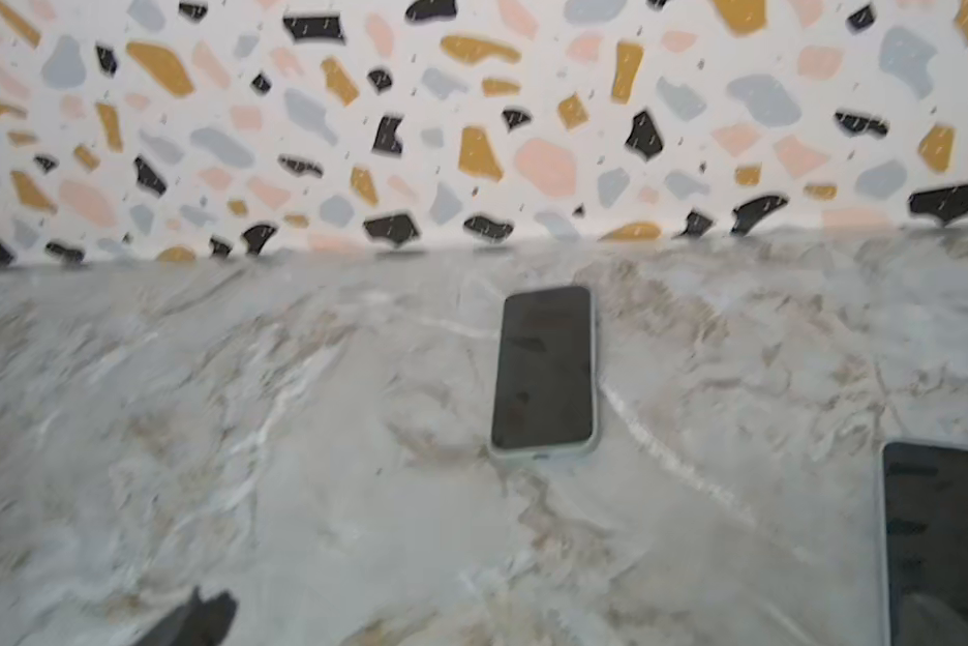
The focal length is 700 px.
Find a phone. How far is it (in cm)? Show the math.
Pixel: (547, 397)
Edge pixels: (497, 370), (595, 370)
Size in pixels = 595 - 497 = 98 px
True size: about 7.1 cm
Depth = focal length * true size / size in pixels = 700 * 7.1 / 98 = 50.7 cm
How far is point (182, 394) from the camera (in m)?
0.56
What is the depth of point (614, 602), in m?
0.38
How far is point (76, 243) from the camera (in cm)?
77.4
